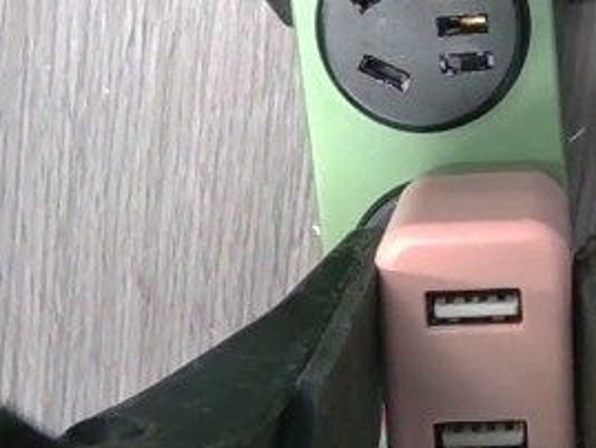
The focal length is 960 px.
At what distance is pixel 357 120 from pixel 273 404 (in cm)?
9.3

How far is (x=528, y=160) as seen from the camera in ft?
0.540

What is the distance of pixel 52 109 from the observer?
8.71 inches

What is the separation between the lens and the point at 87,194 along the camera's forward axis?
224 mm

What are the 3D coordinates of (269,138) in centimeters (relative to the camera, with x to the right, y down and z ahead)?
(-0.5, -1.8, 20.9)

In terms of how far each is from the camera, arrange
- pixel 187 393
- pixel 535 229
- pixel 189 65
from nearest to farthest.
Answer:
pixel 187 393, pixel 535 229, pixel 189 65

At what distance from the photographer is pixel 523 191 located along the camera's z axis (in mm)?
133

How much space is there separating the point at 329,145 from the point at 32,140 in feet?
0.266

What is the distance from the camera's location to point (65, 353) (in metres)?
0.237

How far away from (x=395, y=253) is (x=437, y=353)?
0.014 metres

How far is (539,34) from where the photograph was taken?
0.159m

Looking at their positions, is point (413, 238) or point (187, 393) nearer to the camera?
point (187, 393)

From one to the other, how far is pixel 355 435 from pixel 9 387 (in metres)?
0.141

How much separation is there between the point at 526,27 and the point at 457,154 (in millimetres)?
25

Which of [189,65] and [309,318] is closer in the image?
[309,318]

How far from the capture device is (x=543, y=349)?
0.401 feet

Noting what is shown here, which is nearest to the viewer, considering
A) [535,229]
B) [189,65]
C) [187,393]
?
[187,393]

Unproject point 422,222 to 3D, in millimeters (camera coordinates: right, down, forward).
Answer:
(16, 0, 125)

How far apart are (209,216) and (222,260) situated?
0.034ft

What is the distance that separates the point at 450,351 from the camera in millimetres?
125

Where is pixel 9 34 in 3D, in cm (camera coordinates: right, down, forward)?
(-6.0, -4.1, 21.9)

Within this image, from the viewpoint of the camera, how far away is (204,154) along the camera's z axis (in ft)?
0.701
